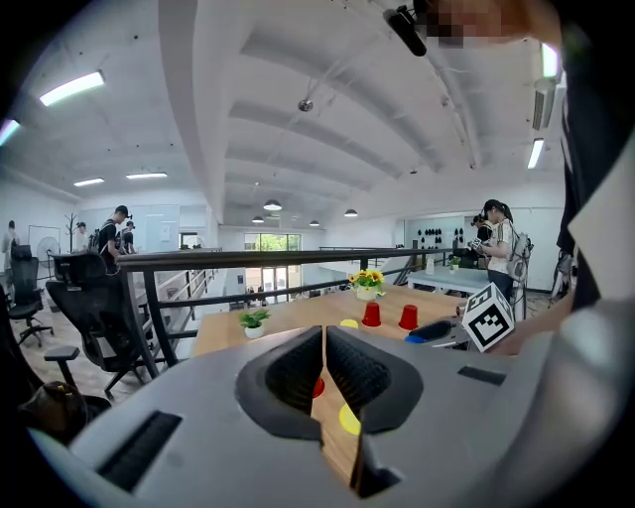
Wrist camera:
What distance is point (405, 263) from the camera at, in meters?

Point (405, 263) sits 4.823 meters from the camera.

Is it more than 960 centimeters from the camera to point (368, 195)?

Nope

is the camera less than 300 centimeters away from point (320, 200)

Nope

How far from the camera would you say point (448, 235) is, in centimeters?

Measured from the camera, point (448, 235) is 471.9 centimeters away.

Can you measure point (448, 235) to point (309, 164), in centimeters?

The segment joining point (448, 235) and point (309, 164) has a length of 571.4 centimeters.

